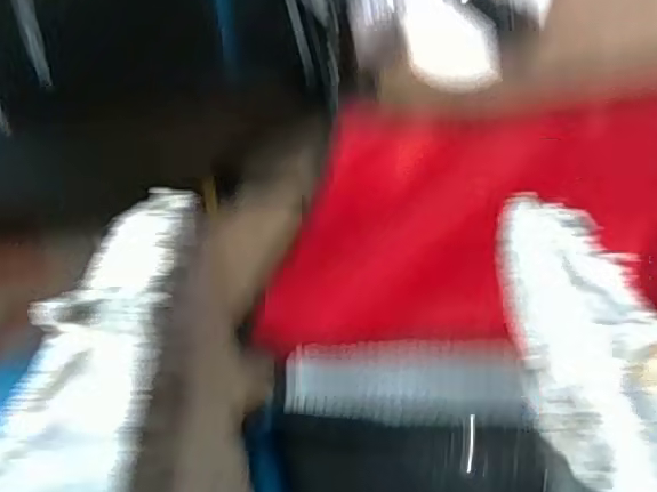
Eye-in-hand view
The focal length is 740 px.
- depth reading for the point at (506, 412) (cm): 29.7
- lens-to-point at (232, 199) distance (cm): 63.2
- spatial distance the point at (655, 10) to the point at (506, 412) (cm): 21.9
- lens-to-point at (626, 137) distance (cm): 33.9
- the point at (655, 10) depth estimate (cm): 37.5
